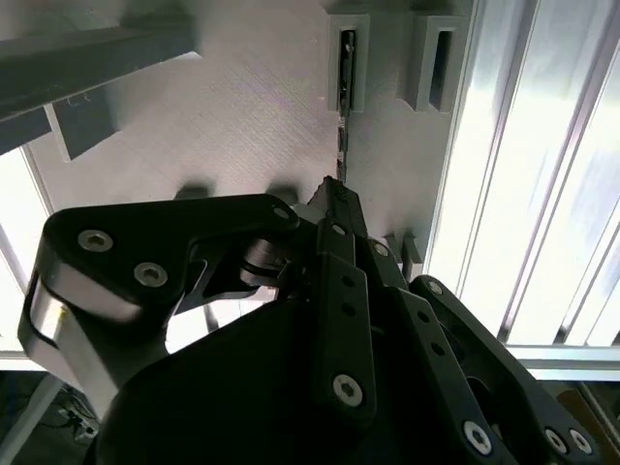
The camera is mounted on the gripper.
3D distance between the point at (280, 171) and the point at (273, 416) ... 5.7 inches
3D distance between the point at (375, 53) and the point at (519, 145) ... 3.4 inches
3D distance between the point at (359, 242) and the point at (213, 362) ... 2.9 inches
